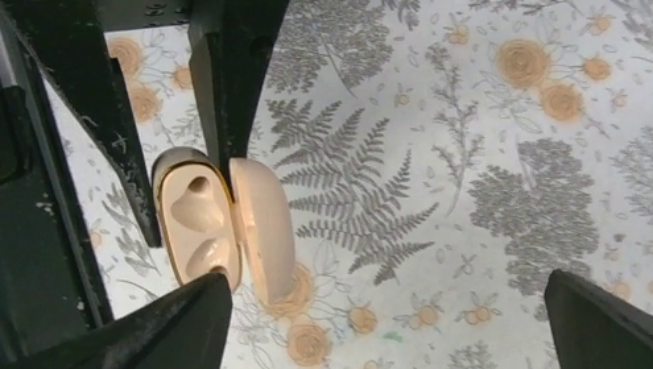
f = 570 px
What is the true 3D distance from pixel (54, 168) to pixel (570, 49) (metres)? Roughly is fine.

0.39 m

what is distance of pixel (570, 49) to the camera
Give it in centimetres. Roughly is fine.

41 cm

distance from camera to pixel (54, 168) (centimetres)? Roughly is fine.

43 cm

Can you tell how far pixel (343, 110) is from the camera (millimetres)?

421 mm

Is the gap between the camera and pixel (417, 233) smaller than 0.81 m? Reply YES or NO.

YES

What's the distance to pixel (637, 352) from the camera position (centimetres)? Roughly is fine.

9 cm

